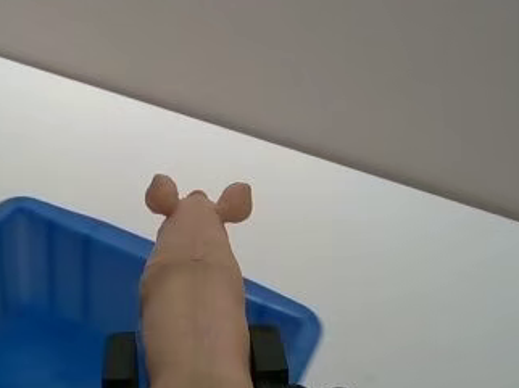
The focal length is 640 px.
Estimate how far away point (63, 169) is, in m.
0.499
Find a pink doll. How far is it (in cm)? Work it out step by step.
Position in the image: (192, 287)
Endpoints: (142, 329), (245, 329)
Size in the image = 245 - 142 = 103 px
Physical size ≈ 2.6 cm
Distance from the camera = focal length × physical size / size in the image = 640 × 2.6 / 103 = 16.2 cm
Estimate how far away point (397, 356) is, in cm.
37.3
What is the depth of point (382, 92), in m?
0.507
